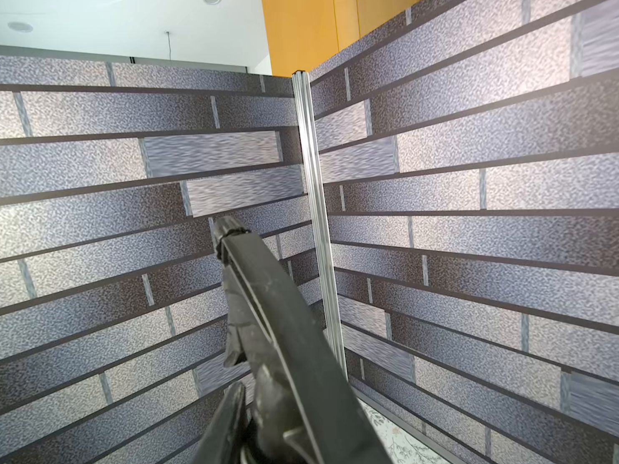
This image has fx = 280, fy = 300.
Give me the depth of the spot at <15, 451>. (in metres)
Approx. 0.467 metres
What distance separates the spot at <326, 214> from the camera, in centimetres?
Approx. 88.2 centimetres
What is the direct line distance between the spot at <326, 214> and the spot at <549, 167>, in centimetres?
Approx. 52.2 centimetres
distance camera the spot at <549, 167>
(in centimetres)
Approx. 47.9 centimetres
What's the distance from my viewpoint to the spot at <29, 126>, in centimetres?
Approx. 45.7 centimetres
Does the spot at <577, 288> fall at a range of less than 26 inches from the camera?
Yep
